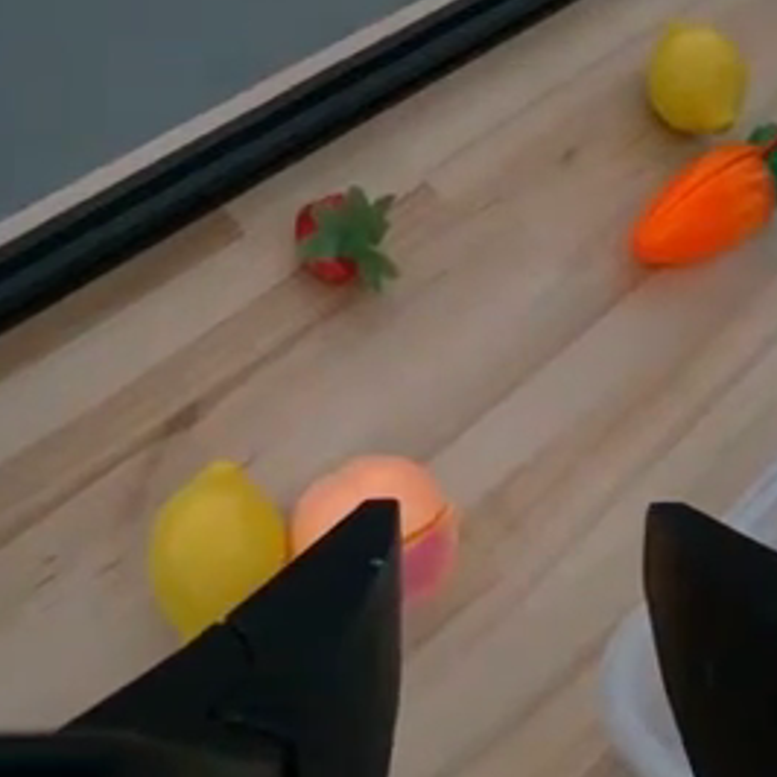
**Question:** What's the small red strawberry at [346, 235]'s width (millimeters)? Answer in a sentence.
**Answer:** A grasp on the small red strawberry at [346, 235] requires a jaw opening of about 33 millimeters.

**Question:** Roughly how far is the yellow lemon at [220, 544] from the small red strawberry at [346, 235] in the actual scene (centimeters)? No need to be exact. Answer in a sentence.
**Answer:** The yellow lemon at [220, 544] and the small red strawberry at [346, 235] sit about 13 centimeters from each other.

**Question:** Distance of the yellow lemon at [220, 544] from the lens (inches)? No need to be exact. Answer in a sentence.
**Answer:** The yellow lemon at [220, 544] appears at a camera distance of 11 inches.

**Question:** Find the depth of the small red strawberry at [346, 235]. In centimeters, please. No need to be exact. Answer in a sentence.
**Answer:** From where the picture was taken, the small red strawberry at [346, 235] is about 35 centimeters away.

